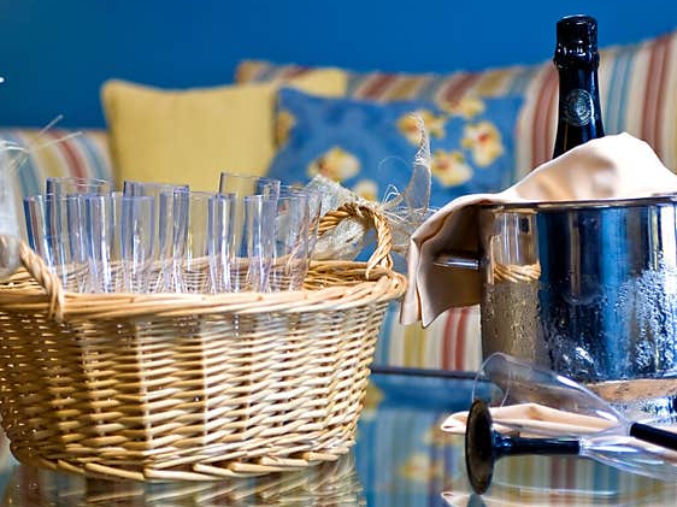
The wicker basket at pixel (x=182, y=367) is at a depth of 4.7 feet.
